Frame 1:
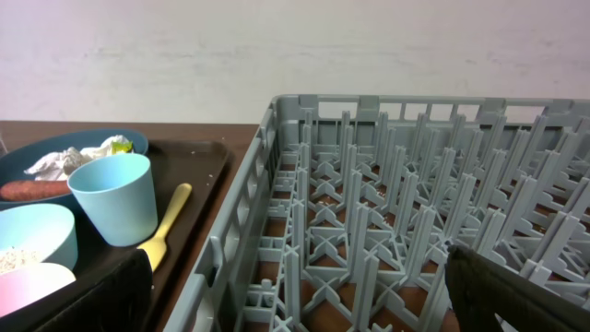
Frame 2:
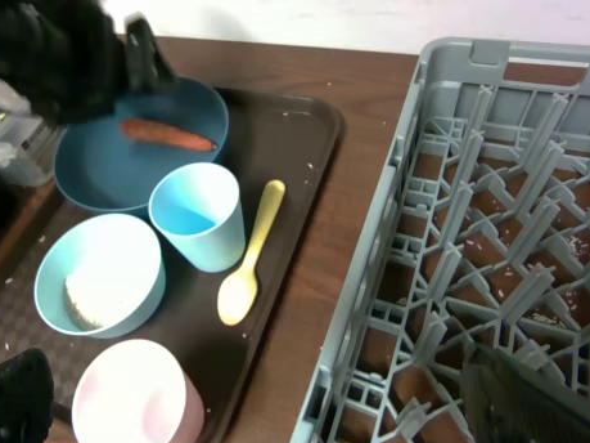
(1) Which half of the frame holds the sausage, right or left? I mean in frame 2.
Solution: left
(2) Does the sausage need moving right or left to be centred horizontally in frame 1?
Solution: right
